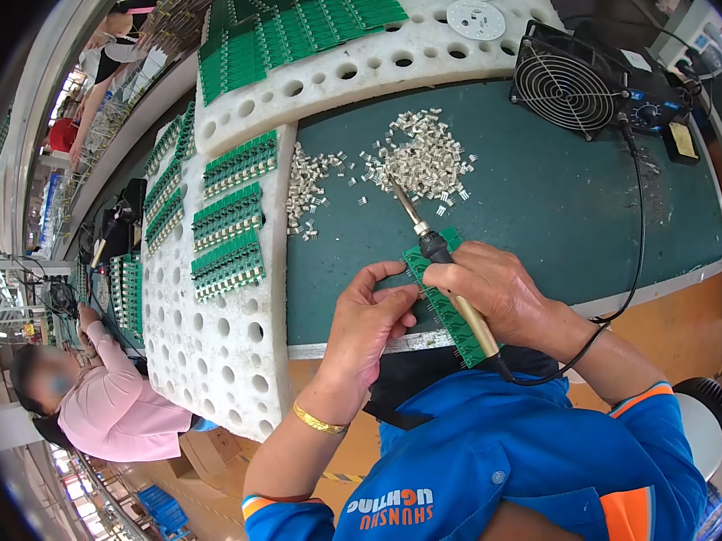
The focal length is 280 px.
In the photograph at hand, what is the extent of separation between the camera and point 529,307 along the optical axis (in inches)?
7.91

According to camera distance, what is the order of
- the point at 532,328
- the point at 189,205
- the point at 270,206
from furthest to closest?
the point at 189,205 > the point at 270,206 > the point at 532,328

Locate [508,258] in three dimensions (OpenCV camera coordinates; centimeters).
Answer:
(12.5, -1.0, 21.2)

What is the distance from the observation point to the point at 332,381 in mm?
213

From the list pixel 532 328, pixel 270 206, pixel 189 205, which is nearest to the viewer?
pixel 532 328

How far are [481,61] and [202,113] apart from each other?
39.1cm

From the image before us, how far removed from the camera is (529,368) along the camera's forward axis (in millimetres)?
387

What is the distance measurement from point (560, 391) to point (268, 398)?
458 mm

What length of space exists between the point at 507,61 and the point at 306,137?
11.23 inches

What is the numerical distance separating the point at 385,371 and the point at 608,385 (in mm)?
368

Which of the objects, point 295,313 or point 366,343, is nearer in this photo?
point 366,343

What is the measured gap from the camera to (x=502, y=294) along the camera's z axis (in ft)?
0.63

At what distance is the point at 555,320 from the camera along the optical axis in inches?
8.07

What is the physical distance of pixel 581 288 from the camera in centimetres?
23.7

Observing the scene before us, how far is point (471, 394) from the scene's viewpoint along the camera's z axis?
1.111ft

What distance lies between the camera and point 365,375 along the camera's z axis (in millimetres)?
231

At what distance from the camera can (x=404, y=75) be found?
0.26 metres

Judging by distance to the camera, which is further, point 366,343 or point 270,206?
point 270,206

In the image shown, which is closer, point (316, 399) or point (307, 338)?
point (316, 399)

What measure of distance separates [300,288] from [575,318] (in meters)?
0.31

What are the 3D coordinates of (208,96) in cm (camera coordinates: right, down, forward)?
(-23.4, -25.8, 30.6)

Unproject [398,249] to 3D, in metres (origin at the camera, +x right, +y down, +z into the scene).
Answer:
(0.042, -0.023, 0.306)

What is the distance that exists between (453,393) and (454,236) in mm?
231
